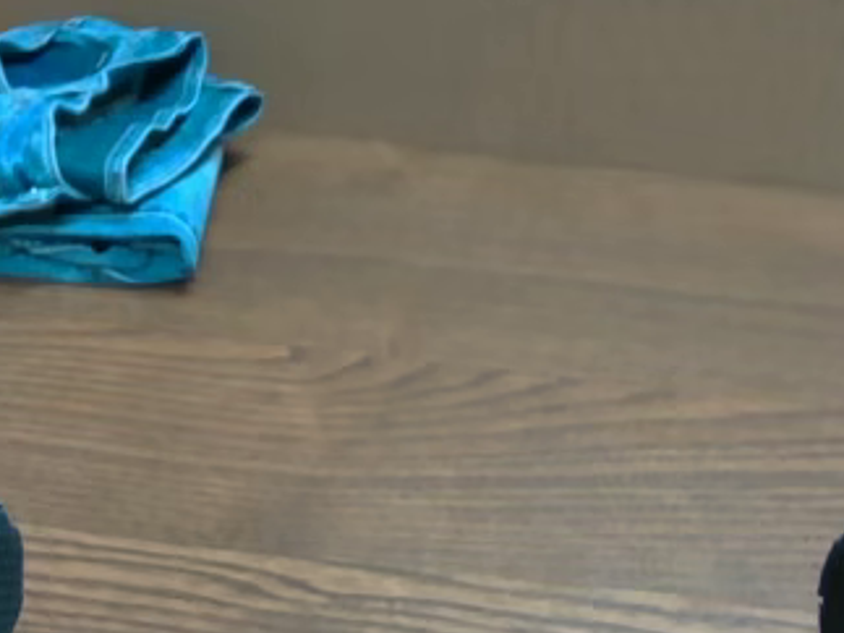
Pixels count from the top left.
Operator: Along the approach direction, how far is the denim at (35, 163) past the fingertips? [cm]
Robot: 31.5
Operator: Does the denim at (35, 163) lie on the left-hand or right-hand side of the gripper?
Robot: left
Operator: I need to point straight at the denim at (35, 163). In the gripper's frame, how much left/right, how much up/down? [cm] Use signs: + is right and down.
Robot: (-19.0, 6.8)
